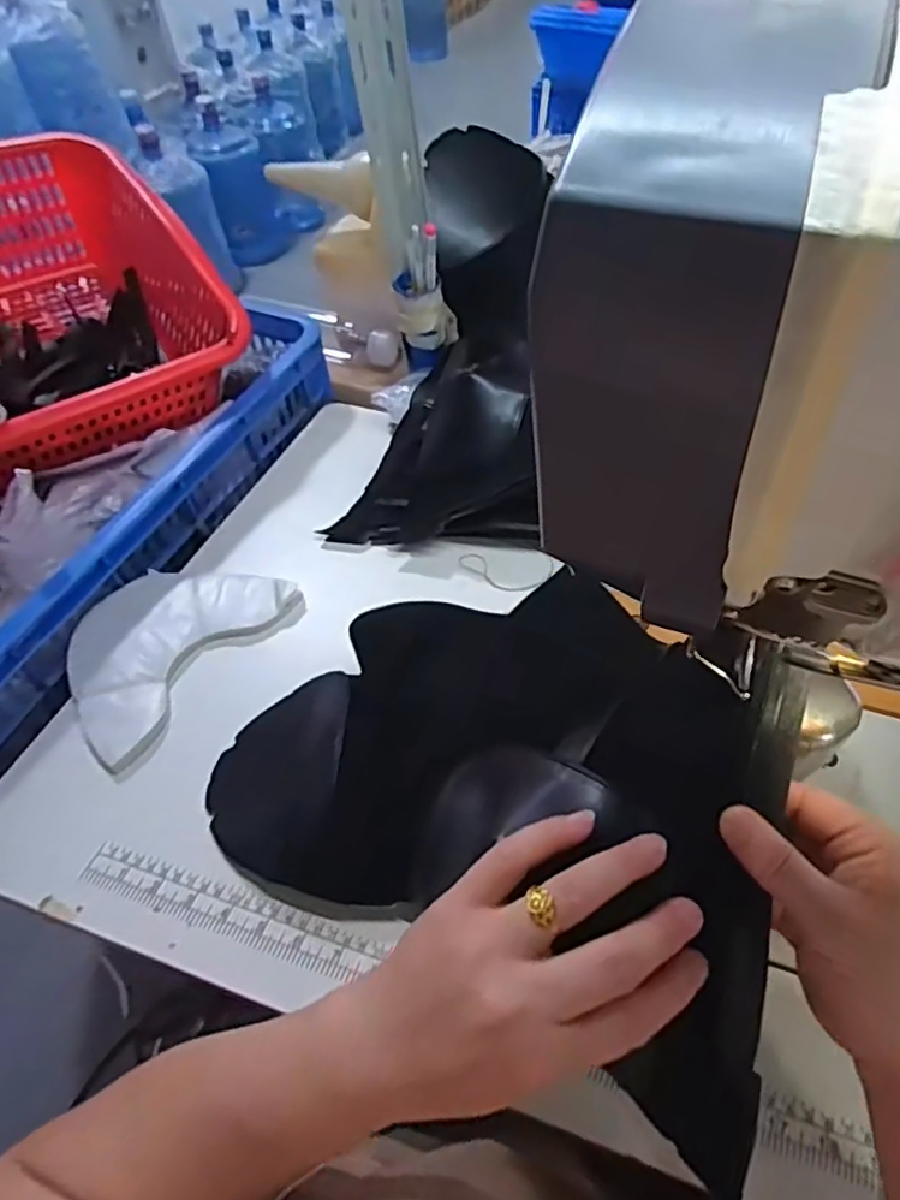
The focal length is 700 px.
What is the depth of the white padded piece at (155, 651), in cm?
56.3
